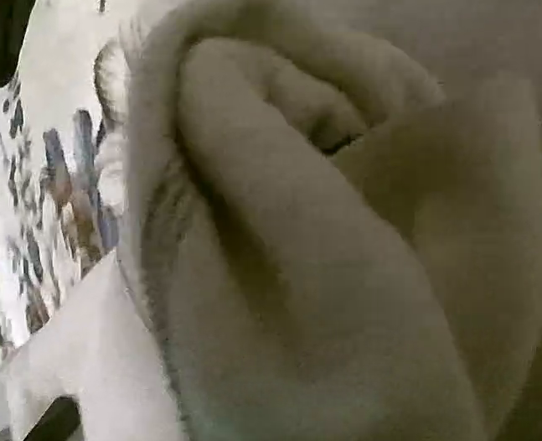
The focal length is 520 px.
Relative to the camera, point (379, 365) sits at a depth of 2.4 inches.
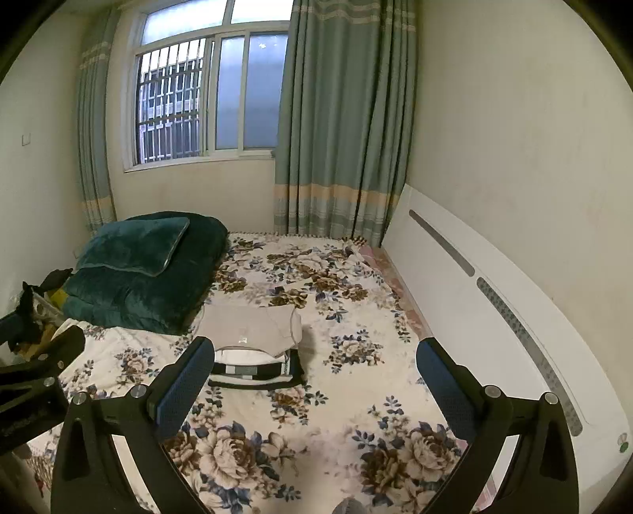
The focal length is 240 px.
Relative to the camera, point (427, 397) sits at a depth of 26.2 inches.
